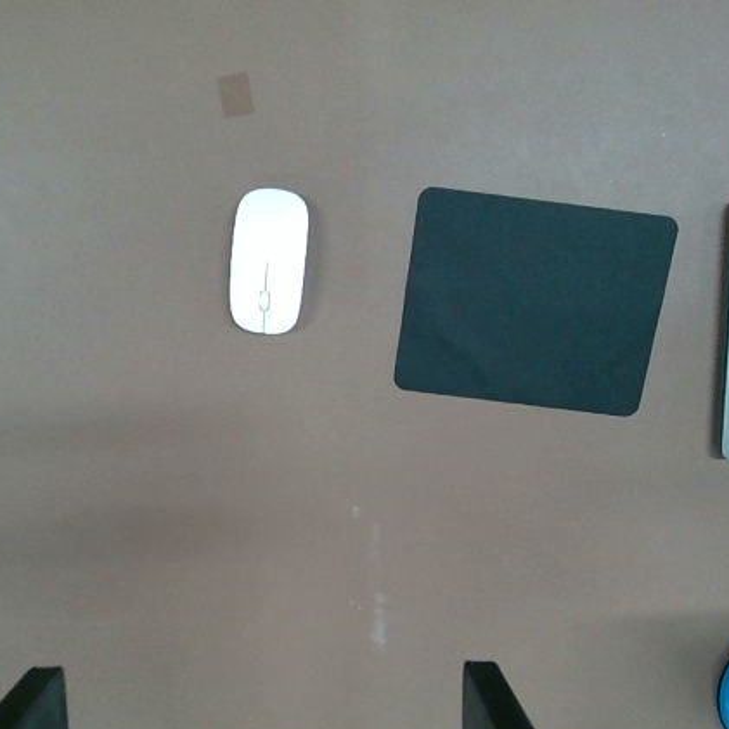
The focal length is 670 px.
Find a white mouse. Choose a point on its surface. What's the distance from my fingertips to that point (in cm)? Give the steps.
Where the fingertips would meet: at (268, 676), depth ≈ 16.4 cm
White mouse: at (272, 217), depth ≈ 52.5 cm
Forward = object depth − fingertip depth = 52.5 − 16.4 = 36.1 cm
Right of the fingertips ≈ -1.9 cm
Down from the fingertips ≈ -22.3 cm
Straight-line distance = √(forward² + right² + down²) = √(36.1² + (-1.9)² + (-22.3)²) = 42.5 cm
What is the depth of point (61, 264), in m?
0.547
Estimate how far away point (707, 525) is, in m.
0.583
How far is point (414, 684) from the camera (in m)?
0.621
